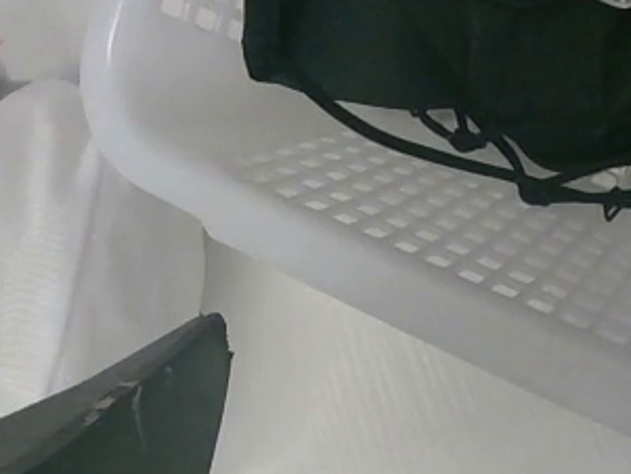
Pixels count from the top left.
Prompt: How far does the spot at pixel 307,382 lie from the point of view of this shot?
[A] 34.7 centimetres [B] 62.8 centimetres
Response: [A] 34.7 centimetres

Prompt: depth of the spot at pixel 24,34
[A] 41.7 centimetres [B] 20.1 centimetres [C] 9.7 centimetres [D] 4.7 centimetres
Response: [A] 41.7 centimetres

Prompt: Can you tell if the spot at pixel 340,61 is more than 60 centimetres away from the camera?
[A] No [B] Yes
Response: [A] No

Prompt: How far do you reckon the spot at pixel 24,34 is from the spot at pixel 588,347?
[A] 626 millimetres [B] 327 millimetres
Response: [B] 327 millimetres

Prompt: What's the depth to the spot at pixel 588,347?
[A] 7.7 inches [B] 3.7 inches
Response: [A] 7.7 inches

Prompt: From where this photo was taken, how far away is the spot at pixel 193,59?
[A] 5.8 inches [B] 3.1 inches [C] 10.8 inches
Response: [C] 10.8 inches

